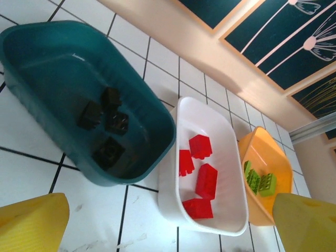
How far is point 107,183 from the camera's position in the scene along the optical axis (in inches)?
10.16

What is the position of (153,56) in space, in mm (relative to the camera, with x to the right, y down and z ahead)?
(-33, -177, 515)

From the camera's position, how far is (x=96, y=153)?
288mm

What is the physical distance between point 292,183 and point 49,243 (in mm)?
572

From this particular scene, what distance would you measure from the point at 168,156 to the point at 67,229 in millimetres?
170

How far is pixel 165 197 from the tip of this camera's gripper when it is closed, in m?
0.231

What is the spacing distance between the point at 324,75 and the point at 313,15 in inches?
9.06

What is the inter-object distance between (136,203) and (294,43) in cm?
57.9

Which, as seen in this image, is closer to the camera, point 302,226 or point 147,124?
point 302,226

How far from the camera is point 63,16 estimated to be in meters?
0.391

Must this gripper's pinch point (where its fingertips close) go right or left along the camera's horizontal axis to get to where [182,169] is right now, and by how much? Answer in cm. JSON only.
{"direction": "right", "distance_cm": 2.5}

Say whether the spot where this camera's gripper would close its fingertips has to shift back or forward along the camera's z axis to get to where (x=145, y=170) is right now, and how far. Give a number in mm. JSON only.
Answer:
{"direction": "forward", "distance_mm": 179}

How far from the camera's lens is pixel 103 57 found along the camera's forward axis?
0.353 metres

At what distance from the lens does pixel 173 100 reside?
18.99 inches

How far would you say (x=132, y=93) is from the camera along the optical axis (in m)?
0.360

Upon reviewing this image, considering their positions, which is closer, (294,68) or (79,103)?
(79,103)

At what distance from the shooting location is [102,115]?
1.115 feet

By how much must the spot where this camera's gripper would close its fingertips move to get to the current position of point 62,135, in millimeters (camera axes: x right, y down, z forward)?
(-118, -25, 136)

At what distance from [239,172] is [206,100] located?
0.236 m

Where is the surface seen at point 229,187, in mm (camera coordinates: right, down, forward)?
(121, 118, 403)

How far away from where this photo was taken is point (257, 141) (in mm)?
586

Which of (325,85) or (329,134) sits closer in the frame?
(325,85)

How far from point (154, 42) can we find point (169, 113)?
0.945ft

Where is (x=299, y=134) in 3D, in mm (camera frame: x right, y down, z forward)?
(560, 32, 870)

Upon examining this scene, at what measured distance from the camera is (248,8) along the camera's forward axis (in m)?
0.492

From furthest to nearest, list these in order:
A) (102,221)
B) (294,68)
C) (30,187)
(294,68), (102,221), (30,187)

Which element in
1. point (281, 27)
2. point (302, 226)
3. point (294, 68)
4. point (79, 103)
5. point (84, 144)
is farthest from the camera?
point (294, 68)
